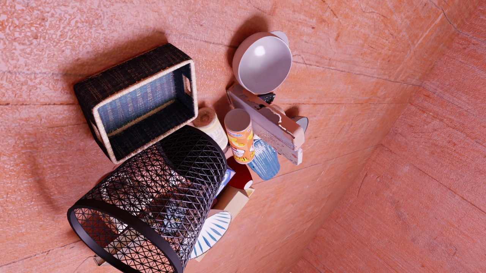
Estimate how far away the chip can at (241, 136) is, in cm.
89.2
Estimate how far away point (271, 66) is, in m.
0.86
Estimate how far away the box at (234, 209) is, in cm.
115.5
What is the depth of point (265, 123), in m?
0.81
